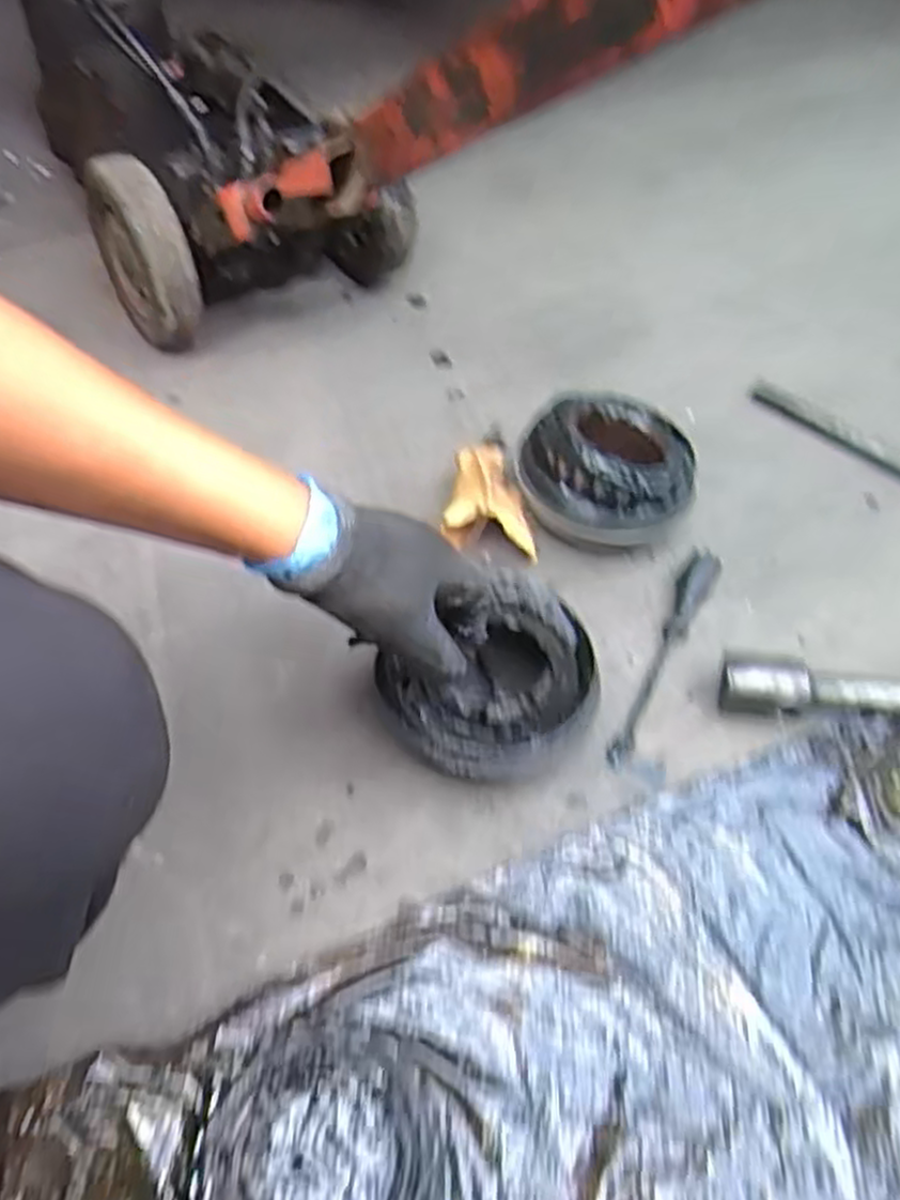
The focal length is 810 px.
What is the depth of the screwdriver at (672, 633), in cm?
67.8
